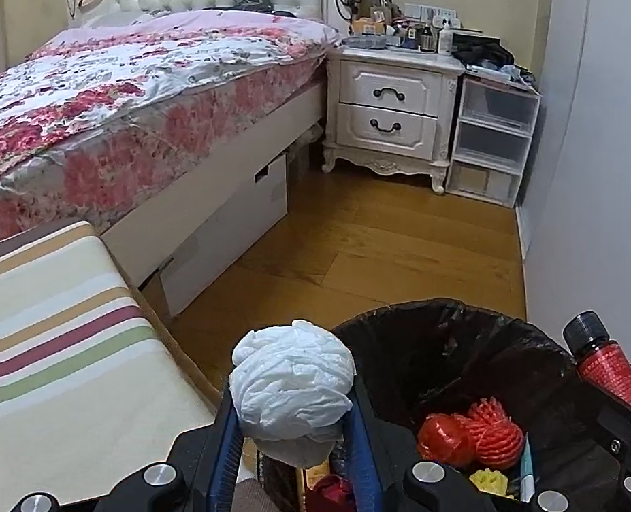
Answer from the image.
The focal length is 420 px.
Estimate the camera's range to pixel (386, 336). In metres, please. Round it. Estimated at 0.34 m.
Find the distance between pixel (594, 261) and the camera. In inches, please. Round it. Approximately 27 in.
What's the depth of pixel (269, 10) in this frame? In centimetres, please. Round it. Somewhere near 171 cm.
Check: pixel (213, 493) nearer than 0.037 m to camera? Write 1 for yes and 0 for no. 0
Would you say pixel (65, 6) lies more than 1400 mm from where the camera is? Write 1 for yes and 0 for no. 1
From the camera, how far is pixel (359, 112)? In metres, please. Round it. It's roughly 1.63 m from the lens.
